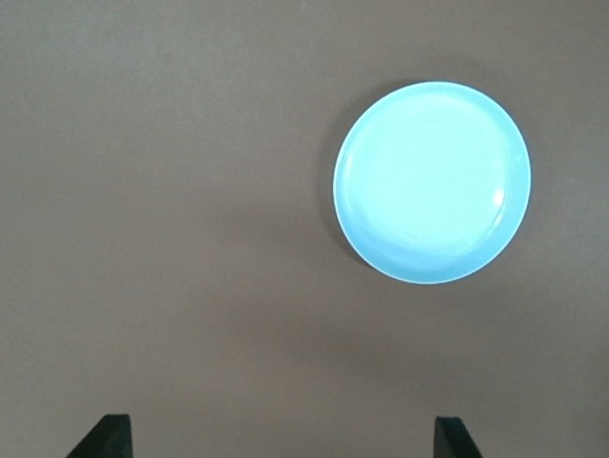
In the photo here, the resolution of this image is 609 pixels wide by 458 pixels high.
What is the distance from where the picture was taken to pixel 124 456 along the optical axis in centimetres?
14.5

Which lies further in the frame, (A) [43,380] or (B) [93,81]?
(A) [43,380]

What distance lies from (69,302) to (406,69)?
38.6cm

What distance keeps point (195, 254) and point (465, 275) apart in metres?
0.259

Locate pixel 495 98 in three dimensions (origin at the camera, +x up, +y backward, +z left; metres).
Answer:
(0.122, -0.483, -0.180)

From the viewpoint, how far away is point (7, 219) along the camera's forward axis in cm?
48.0

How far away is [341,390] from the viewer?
520 millimetres

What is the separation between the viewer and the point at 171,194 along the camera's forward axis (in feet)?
1.585

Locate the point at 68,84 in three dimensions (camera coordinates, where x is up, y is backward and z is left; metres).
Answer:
(0.128, -0.465, 0.210)

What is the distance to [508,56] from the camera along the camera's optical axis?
0.478 meters

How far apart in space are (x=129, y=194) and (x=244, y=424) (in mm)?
257

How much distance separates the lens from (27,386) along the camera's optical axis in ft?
1.655

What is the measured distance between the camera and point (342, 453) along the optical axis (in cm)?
53.1

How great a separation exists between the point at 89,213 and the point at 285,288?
0.646ft

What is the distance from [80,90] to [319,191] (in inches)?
9.15

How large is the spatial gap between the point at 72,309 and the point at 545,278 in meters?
0.470

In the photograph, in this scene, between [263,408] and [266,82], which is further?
[263,408]

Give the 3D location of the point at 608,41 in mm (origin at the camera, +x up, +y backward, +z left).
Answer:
(175, -479, -284)

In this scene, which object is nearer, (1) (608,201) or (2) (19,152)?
(2) (19,152)

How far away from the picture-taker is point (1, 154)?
47.1 centimetres

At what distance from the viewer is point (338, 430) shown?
20.75 inches
